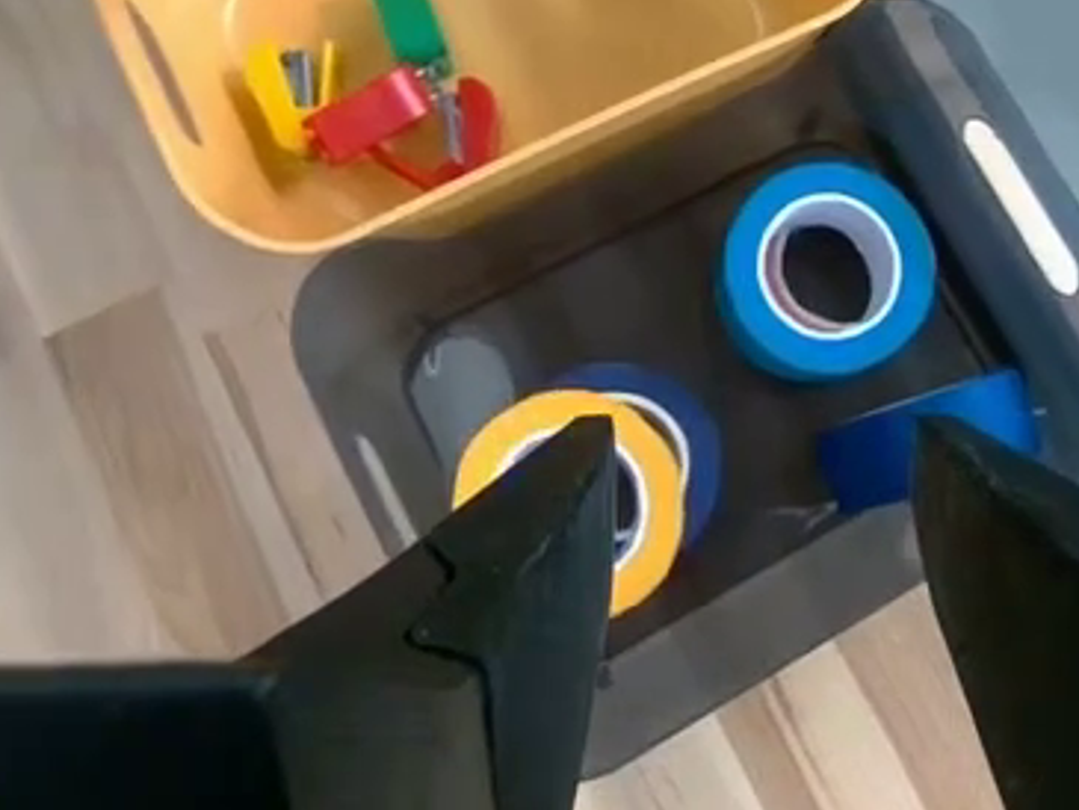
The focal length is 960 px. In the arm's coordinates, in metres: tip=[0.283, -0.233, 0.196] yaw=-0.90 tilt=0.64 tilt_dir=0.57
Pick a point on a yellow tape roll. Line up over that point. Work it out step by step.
Yellow tape roll: pixel (654, 492)
Going straight down, the gripper lands at: (680, 508)
Gap right in the image: about -0.006 m
Gap up in the image: about 0.004 m
Image right, in the arm's axes = (cos(yaw), sin(yaw)) = (cos(-0.90), sin(-0.90)) = (0.622, -0.783)
Image up, in the arm's axes = (-sin(yaw), cos(yaw)) = (0.783, 0.622)
Move = gap right * image right + gap up * image up = -0.006 * (0.622, -0.783) + 0.004 * (0.783, 0.622) = (-0.001, 0.007) m
New position = tip + move = (0.283, -0.233) + (-0.001, 0.007) = (0.282, -0.226) m
Length of the move = sqrt((-0.001)^2 + 0.007^2) = 0.007 m
Lined up to begin with (within 0.02 m)? 0.007 < 0.02, so yes
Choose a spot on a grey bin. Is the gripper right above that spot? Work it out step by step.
Grey bin: pixel (1021, 317)
Going straight down, the gripper lands at: (680, 508)
Gap right in the image: about 0.108 m
Gap up in the image: about 0.059 m
Image right, in the arm's axes = (cos(yaw), sin(yaw)) = (cos(-0.90), sin(-0.90)) = (0.622, -0.783)
Image up, in the arm's axes = (-sin(yaw), cos(yaw)) = (0.783, 0.622)
Move = gap right * image right + gap up * image up = 0.108 * (0.622, -0.783) + 0.059 * (0.783, 0.622) = (0.113, -0.048) m
New position = tip + move = (0.283, -0.233) + (0.113, -0.048) = (0.396, -0.281) m
Length of the move = sqrt(0.113^2 + (-0.048)^2) = 0.123 m
Lined up (within 0.02 m)? 0.123 >= 0.02, so no
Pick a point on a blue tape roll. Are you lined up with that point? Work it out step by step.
Blue tape roll: pixel (826, 264)
Going straight down, the gripper lands at: (680, 508)
Gap right in the image: about 0.049 m
Gap up in the image: about 0.078 m
Image right, in the arm's axes = (cos(yaw), sin(yaw)) = (cos(-0.90), sin(-0.90)) = (0.622, -0.783)
Image up, in the arm's axes = (-sin(yaw), cos(yaw)) = (0.783, 0.622)
Move = gap right * image right + gap up * image up = 0.049 * (0.622, -0.783) + 0.078 * (0.783, 0.622) = (0.092, 0.010) m
New position = tip + move = (0.283, -0.233) + (0.092, 0.010) = (0.375, -0.223) m
Length of the move = sqrt(0.092^2 + 0.010^2) = 0.093 m
Lined up (within 0.02 m)? 0.093 >= 0.02, so no
